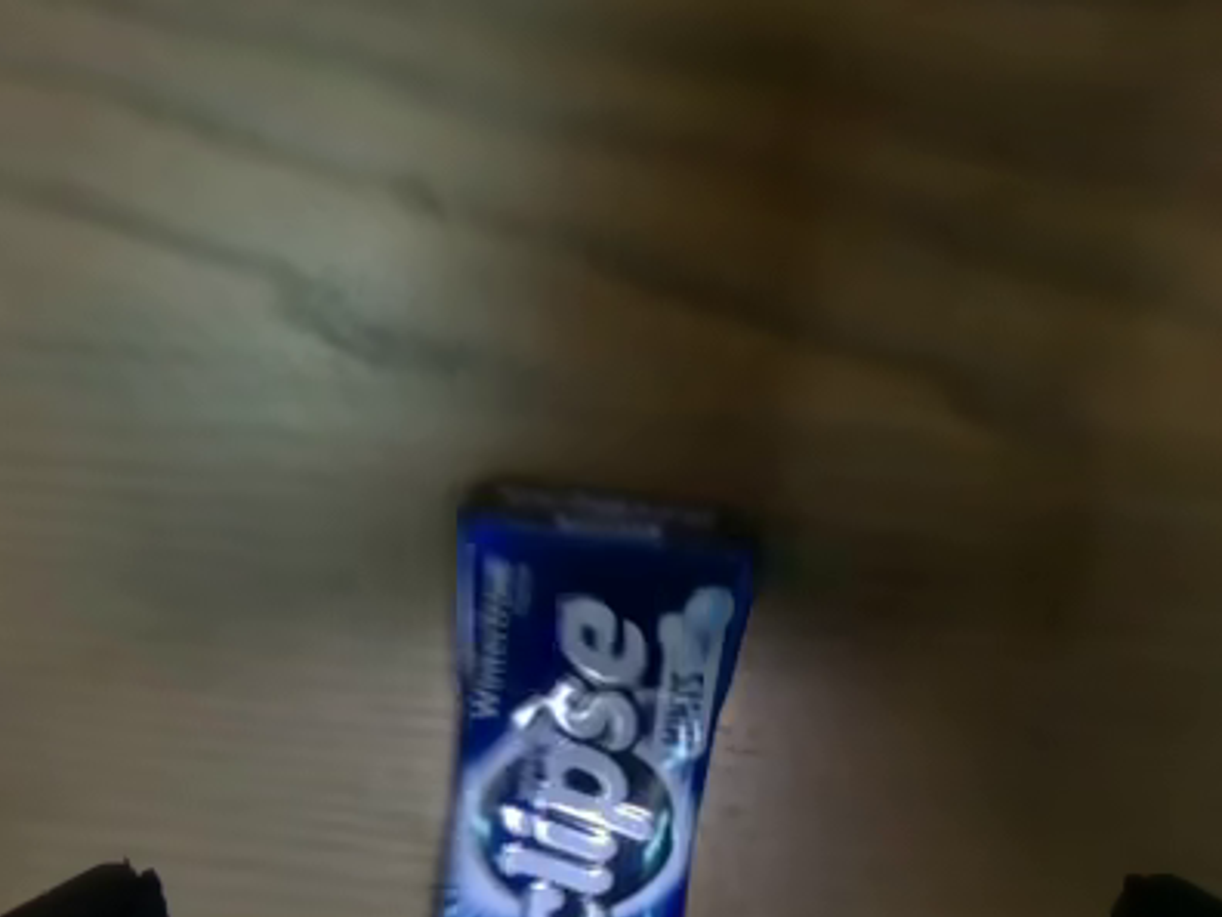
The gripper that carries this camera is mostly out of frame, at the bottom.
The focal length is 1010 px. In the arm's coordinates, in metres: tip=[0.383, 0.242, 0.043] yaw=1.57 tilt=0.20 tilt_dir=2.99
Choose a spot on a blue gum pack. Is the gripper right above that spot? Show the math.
Blue gum pack: at (587, 757)
Where the gripper would land: (647, 740)
Offset right in the picture ≈ -0.007 m
Offset up in the picture ≈ -0.002 m
Picture right, in the arm's axes = (cos(yaw), sin(yaw)) = (cos(1.57), sin(1.57)) = (0.001, 1.000)
Picture up, in the arm's axes = (-sin(yaw), cos(yaw)) = (-1.000, 0.001)
Move = offset right × picture right + offset up × picture up = -0.007 × (0.001, 1.000) + (-0.002) × (-1.000, 0.001) = (0.002, -0.007) m
Target = tip + move = (0.383, 0.242) + (0.002, -0.007) = (0.385, 0.235) m
Length of the move = √(0.002² + (-0.007)²) = 0.007 m
Lined up (within 0.02 m)? 0.007 < 0.02, so yes
